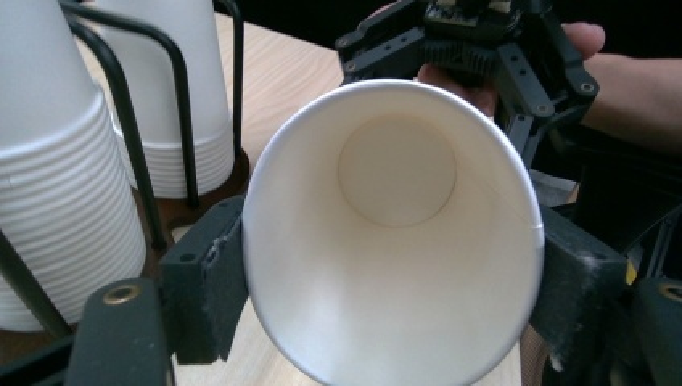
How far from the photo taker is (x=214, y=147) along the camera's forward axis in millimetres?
232

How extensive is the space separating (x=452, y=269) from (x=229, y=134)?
0.648ft

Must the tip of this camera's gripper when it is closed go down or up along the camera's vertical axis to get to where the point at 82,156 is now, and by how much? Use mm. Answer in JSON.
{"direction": "up", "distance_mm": 21}

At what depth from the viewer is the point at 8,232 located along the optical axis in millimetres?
123

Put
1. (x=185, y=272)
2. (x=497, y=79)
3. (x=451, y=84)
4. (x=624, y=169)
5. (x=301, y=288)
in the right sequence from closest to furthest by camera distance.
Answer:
1. (x=185, y=272)
2. (x=301, y=288)
3. (x=497, y=79)
4. (x=451, y=84)
5. (x=624, y=169)

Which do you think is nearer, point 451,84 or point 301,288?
point 301,288

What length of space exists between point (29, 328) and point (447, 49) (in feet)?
0.802

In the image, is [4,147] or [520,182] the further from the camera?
[4,147]

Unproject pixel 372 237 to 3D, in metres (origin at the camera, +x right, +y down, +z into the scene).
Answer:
(0.011, 0.015, 0.121)

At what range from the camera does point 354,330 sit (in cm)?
9.0

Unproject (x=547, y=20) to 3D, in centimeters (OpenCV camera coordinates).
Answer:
(10.3, -8.6, 17.2)

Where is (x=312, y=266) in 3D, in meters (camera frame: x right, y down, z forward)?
(-0.008, 0.020, 0.097)

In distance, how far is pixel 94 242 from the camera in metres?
0.151

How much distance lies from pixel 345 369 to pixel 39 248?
12.8 cm

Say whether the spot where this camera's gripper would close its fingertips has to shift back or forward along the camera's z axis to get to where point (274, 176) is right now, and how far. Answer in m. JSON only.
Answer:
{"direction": "back", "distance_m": 0.032}

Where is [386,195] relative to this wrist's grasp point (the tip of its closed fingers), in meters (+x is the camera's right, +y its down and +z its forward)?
(0.007, -0.007, 0.013)

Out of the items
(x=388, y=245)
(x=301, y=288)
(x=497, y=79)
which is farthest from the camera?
(x=497, y=79)

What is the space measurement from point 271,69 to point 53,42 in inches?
13.16

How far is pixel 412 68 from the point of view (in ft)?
0.640

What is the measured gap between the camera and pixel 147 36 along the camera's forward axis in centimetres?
15.8

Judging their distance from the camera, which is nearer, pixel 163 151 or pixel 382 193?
pixel 382 193

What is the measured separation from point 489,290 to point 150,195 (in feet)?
0.556

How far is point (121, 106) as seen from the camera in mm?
145

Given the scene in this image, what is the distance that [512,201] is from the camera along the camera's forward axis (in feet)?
0.251

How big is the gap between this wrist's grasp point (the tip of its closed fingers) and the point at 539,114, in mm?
96

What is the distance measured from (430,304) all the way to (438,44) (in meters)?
0.147

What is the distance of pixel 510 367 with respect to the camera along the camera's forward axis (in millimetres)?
203
